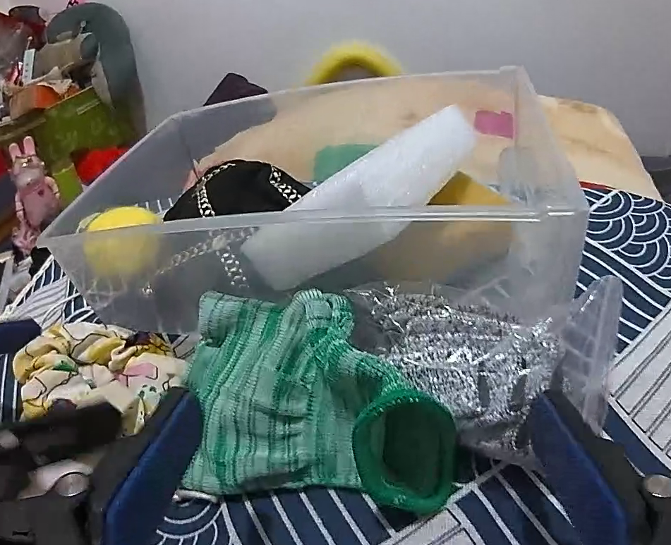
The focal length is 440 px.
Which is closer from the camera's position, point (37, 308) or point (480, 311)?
point (480, 311)

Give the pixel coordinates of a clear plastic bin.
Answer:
(318, 225)

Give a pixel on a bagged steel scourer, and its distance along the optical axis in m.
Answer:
(468, 363), 0.134 m

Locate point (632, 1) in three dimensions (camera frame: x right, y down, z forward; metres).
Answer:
(0.968, -0.922, 0.987)

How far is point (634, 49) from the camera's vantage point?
109.2 centimetres

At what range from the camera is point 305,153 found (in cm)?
30.1

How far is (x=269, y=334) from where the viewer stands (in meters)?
0.164

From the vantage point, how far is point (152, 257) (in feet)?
0.588

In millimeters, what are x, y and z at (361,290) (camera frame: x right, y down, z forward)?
(9, 7, 158)

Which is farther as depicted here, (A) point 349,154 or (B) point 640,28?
(B) point 640,28

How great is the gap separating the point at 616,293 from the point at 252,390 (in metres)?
0.129

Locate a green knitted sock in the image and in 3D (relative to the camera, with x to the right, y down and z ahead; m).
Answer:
(304, 398), at (-0.011, 0.045, 0.150)

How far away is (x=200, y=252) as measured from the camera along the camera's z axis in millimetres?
169

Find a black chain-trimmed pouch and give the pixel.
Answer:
(233, 194)

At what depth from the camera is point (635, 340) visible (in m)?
0.151

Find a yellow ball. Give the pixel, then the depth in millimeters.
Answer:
(121,229), 170 millimeters

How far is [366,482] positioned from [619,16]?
1600 millimetres

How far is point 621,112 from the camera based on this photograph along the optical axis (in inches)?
49.29

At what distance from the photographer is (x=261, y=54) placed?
1430 mm

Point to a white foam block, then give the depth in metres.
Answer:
[376, 187], 0.165 metres

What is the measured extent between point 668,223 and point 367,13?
136.9 centimetres

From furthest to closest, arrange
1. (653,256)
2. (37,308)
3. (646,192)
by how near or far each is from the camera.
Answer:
1. (646,192)
2. (37,308)
3. (653,256)

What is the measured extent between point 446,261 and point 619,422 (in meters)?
0.091
